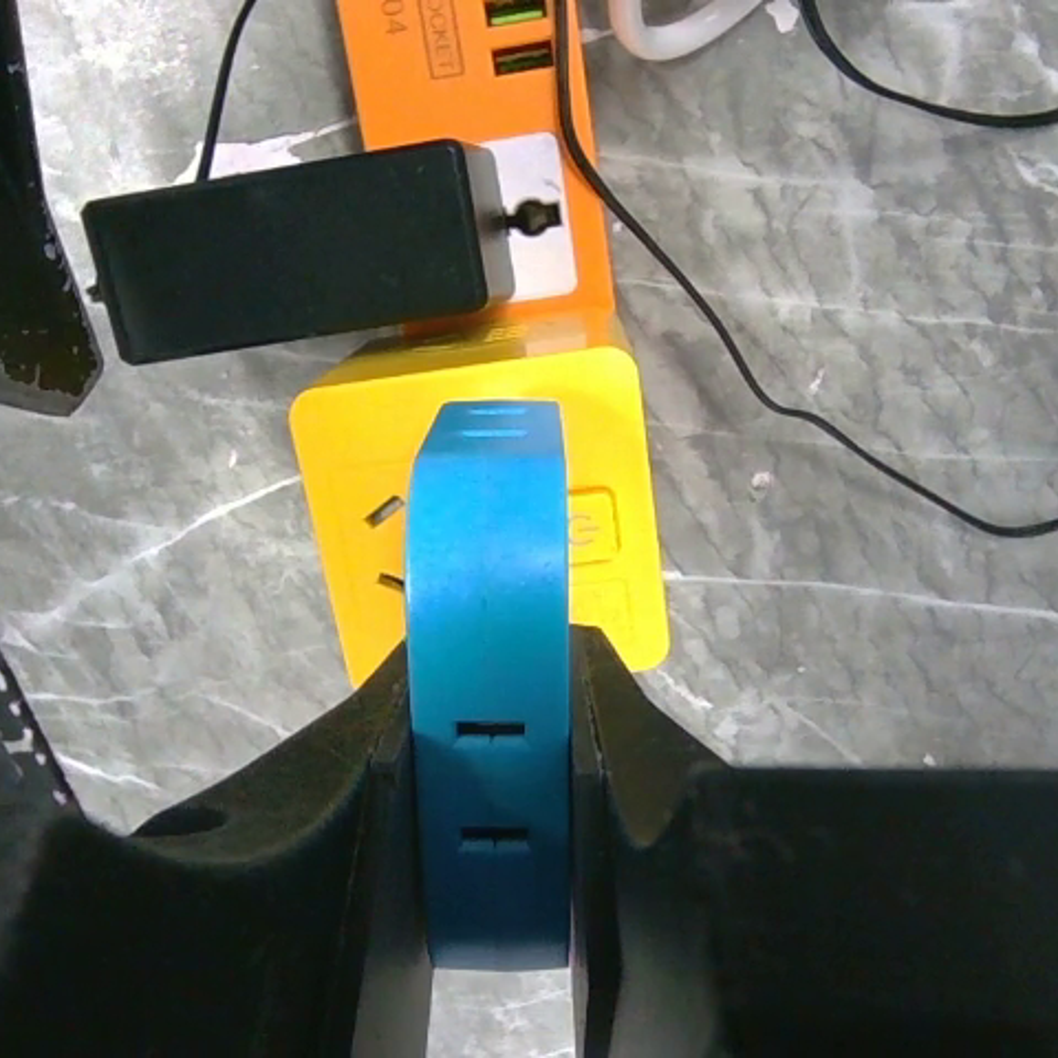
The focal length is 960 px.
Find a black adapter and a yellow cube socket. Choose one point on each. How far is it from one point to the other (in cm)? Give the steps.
Black adapter: pixel (342, 243), depth ~ 16.7 cm
Yellow cube socket: pixel (563, 362), depth ~ 15.6 cm
Difference in the image plane ~ 4.5 cm
Depth difference = 16.7 - 15.6 = 1.1 cm
Distance = sqrt(difference in the image plane**2 + depth difference**2) = sqrt(4.5**2 + 1.1**2) = 4.6 cm
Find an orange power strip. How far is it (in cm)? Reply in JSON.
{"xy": [452, 56], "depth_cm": 19.8}
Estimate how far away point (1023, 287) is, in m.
0.24
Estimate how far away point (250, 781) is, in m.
0.09
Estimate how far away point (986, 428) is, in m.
0.25
